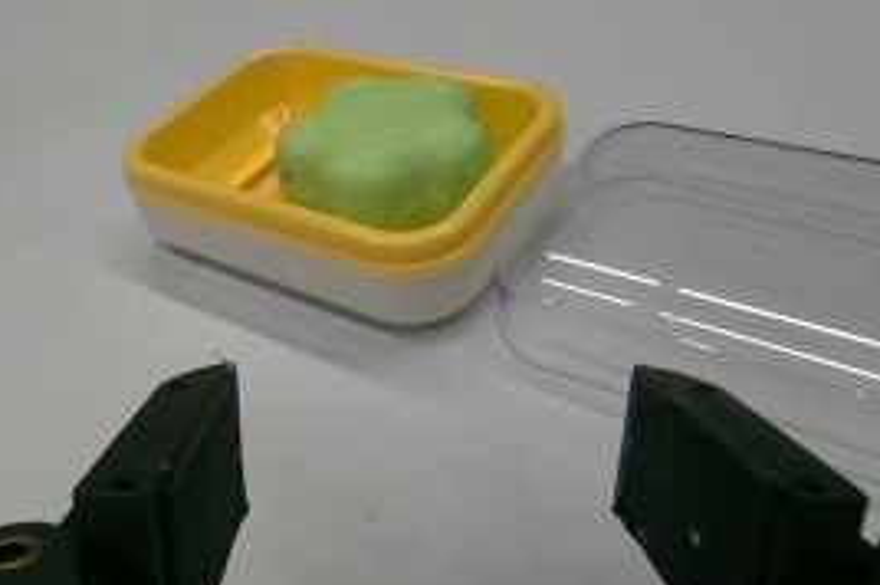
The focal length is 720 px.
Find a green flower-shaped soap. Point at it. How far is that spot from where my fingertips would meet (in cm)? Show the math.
Where the fingertips would meet: pixel (426, 432), depth ≈ 11.2 cm
Green flower-shaped soap: pixel (382, 152), depth ≈ 19.7 cm
Forward = object depth - fingertip depth = 19.7 - 11.2 = 8.5 cm
Right of the fingertips ≈ -0.5 cm
Down from the fingertips ≈ -7.2 cm
Total distance = sqrt(forward^2 + right^2 + down^2) = sqrt(8.5^2 + (-0.5)^2 + (-7.2)^2) = 11.2 cm
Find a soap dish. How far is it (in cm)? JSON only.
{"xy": [402, 277], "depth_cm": 18.9}
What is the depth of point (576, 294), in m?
0.212
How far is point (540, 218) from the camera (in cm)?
22.4
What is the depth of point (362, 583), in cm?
16.3
